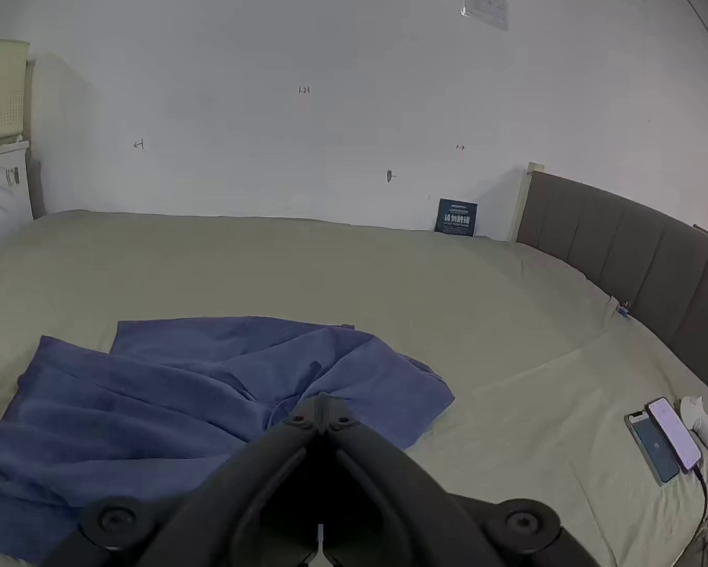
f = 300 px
### Estimate the distance from the camera to the spot at pixel column 471, row 123. (in cm)
98.8 cm

### Does the spot at pixel column 481, row 394 lie beyond 70 cm of the camera? Return a boolean.
false

### Need the closer of the spot at pixel column 411, row 45 and the spot at pixel column 523, row 422 to the camera.
the spot at pixel column 523, row 422

### I'd like to know the distance between the spot at pixel column 523, row 422 and the spot at pixel column 165, row 455. (in cm)
39.8 cm

### Depth-wise, the spot at pixel column 447, row 85 or the spot at pixel column 165, row 455: which comes first?
the spot at pixel column 165, row 455

### If you measured straight from the spot at pixel column 481, row 394 to the spot at pixel column 411, row 45 with a ruler, what would you get? (in cm)
110.6 cm

